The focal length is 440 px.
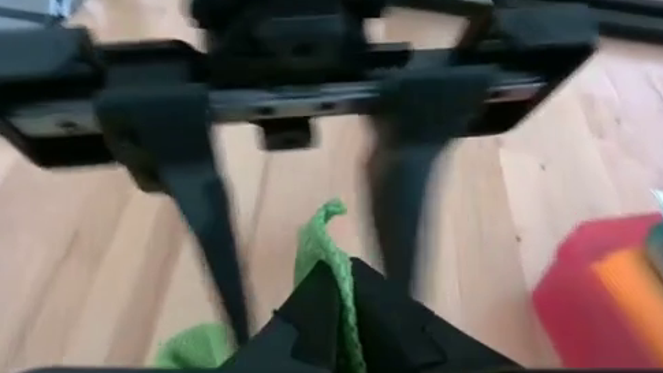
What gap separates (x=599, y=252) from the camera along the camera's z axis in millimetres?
258

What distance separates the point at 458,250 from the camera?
1.054 feet

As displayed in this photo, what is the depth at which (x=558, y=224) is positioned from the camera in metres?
0.350

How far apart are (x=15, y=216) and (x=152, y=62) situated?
0.234m

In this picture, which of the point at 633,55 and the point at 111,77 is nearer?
the point at 111,77

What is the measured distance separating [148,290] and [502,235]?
250 mm

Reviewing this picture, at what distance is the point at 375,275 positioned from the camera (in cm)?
9.3

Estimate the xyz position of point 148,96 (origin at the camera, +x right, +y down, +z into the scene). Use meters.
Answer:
(-0.048, -0.024, 0.114)

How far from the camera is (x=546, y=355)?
28.1 cm

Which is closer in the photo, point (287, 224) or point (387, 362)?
point (387, 362)

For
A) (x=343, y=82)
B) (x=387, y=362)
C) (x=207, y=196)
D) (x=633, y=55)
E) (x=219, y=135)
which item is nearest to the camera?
(x=387, y=362)

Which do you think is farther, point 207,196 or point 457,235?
point 457,235

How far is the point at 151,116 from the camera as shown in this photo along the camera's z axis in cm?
11.4

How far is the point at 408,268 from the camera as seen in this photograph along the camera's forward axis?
0.122m

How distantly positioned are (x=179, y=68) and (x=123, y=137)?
26 millimetres

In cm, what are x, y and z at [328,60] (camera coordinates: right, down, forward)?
(-0.1, -3.9, 13.9)

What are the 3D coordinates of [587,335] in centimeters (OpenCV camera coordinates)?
(14.3, 8.4, 25.7)

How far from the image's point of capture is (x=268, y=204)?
0.321 metres

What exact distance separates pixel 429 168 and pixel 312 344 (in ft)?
0.260

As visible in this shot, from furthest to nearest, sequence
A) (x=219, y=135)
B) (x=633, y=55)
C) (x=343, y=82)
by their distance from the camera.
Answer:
(x=633, y=55), (x=219, y=135), (x=343, y=82)

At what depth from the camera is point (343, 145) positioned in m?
0.370

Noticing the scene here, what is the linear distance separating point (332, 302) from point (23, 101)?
105 millimetres

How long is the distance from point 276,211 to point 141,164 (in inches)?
7.73
